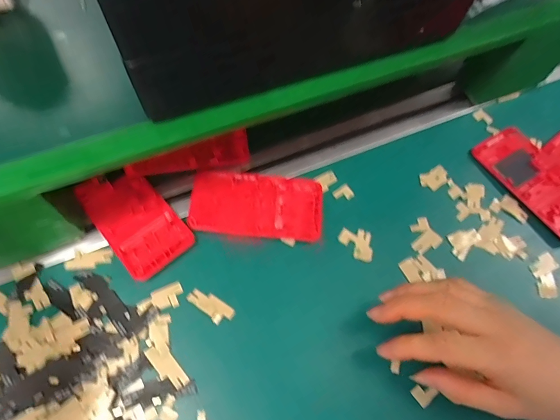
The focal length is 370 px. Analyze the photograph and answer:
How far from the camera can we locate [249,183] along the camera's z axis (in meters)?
0.36

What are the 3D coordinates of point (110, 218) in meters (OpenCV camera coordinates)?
(-0.155, 0.008, 0.329)

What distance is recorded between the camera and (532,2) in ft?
1.13

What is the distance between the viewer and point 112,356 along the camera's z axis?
0.954 ft

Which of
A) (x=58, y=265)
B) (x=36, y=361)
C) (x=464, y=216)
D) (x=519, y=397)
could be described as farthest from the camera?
(x=464, y=216)

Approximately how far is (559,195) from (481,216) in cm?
7.7

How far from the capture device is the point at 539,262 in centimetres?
34.6

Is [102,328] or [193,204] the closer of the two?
[102,328]

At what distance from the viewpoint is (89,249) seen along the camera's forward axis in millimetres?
328

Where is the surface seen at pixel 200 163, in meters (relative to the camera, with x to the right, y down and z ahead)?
(-0.079, -0.045, 0.358)

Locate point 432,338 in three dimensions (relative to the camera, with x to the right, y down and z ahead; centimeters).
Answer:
(9.8, 8.4, 24.7)

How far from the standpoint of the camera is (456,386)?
256 mm

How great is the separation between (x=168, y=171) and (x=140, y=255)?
85 millimetres

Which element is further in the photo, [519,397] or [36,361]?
[36,361]

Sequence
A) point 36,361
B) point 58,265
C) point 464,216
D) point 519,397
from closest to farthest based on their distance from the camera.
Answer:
point 519,397
point 36,361
point 58,265
point 464,216

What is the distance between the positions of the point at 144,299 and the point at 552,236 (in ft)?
1.22

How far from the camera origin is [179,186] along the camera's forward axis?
353 millimetres

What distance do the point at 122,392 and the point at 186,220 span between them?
14.8cm

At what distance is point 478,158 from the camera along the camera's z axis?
15.37 inches

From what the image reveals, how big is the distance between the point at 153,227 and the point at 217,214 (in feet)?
0.20

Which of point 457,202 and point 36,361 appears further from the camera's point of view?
point 457,202

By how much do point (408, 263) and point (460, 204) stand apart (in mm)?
86

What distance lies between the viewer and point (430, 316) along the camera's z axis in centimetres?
25.4
